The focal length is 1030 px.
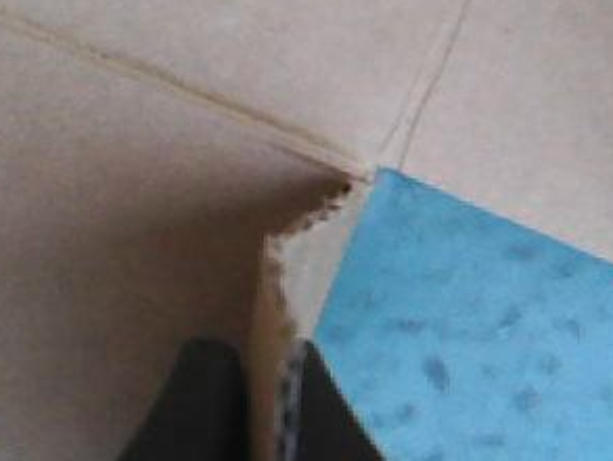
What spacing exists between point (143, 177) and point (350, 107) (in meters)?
0.03

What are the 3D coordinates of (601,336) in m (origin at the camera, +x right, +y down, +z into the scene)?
(0.048, 0.017, 0.175)

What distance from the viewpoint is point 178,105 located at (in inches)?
5.94

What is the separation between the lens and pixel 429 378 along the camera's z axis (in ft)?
0.55

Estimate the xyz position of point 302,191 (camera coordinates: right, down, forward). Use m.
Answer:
(-0.001, -0.006, 0.158)

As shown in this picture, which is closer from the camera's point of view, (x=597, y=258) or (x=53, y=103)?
(x=53, y=103)

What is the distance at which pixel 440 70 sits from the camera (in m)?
0.16

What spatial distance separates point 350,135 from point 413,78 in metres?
0.01

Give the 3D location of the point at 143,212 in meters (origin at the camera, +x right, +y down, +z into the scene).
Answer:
(-0.024, -0.003, 0.153)

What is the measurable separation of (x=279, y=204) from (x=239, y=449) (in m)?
0.06

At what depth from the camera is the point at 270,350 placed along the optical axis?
0.12 metres

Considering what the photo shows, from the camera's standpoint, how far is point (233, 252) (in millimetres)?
157

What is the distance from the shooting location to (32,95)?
145 millimetres

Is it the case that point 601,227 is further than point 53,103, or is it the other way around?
point 601,227

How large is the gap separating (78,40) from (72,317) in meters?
0.04

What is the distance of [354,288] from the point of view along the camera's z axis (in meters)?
0.16

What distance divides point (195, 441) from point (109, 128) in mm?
66

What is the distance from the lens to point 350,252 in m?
0.16

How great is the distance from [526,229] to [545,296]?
0.038 feet

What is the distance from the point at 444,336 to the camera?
0.550 ft
